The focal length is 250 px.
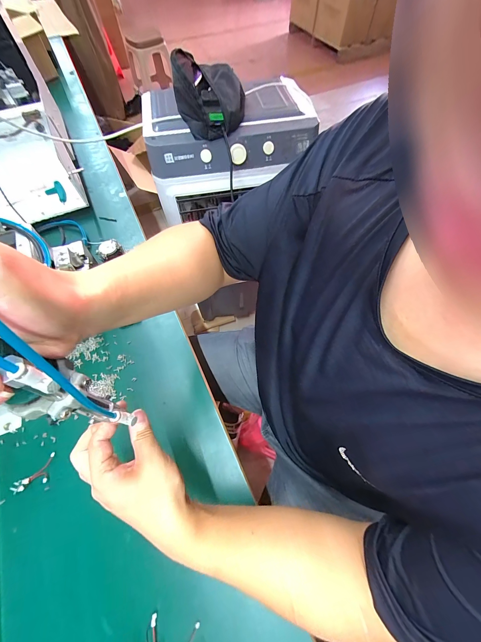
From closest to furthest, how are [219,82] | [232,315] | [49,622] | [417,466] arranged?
[417,466]
[49,622]
[219,82]
[232,315]

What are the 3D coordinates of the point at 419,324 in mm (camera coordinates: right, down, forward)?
(135, 3, 192)

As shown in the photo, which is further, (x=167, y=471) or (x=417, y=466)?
(x=167, y=471)

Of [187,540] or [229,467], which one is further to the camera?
[229,467]

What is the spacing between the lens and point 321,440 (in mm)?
325

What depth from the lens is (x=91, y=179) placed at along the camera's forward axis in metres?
0.72

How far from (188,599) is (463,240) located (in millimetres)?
497

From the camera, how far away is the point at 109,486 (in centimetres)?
25.0

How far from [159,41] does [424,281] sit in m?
2.46

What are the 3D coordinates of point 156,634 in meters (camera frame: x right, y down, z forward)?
(-0.103, 0.385, 0.312)

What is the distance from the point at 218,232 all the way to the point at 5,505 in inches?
19.66

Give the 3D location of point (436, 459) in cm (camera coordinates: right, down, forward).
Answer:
(14.4, 10.2, 18.7)

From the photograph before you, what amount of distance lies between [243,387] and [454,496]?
45.7 cm

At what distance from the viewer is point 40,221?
610 mm

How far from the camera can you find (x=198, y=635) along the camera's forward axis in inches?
12.44

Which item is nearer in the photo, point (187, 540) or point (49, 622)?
point (187, 540)

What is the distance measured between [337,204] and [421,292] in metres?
0.11

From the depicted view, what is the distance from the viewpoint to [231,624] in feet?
1.06

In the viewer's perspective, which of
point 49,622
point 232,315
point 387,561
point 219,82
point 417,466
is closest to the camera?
point 417,466

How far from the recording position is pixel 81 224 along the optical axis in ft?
2.01

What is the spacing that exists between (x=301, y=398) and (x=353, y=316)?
145mm

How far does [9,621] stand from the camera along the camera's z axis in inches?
12.83

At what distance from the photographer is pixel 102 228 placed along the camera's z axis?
2.055ft
